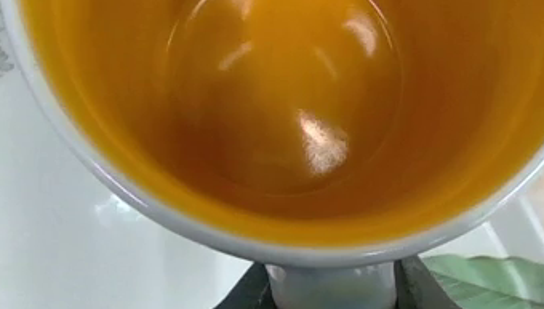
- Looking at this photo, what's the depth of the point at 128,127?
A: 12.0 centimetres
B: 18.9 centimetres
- A
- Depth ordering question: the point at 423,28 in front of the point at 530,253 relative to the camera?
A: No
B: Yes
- B
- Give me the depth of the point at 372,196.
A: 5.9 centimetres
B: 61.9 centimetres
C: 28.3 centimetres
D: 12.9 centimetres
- D
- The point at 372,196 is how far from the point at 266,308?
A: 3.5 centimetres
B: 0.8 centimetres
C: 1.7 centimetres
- A
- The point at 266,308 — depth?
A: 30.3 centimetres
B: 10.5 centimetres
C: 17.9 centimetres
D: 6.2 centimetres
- B
